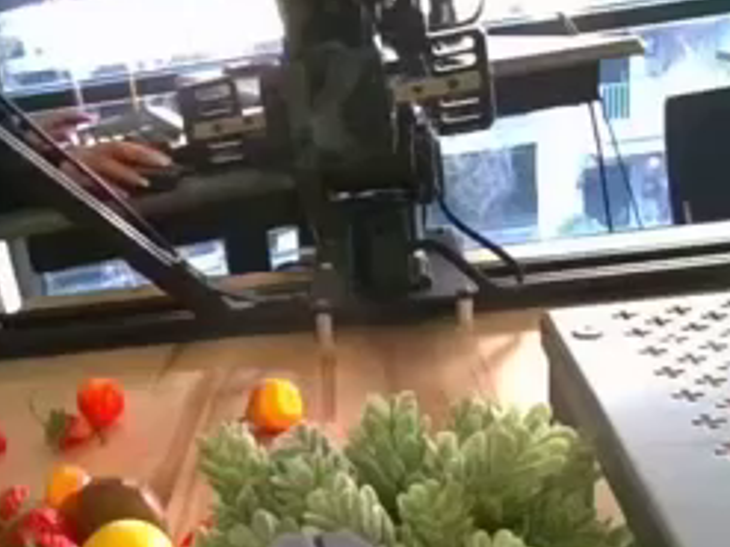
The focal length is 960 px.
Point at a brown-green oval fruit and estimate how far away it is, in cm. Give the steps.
Position in the image: (116, 501)
Endpoints: (62, 514), (159, 500)
Span in the image = √((159 − 62)² + (514 − 500)²) = 98 px
True span ≈ 4.8 cm
Depth = focal length × true span ÷ span in the image = 960 × 4.8 ÷ 98 = 47.0 cm
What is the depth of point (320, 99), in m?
0.566
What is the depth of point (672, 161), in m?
3.374
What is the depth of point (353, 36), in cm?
56.5
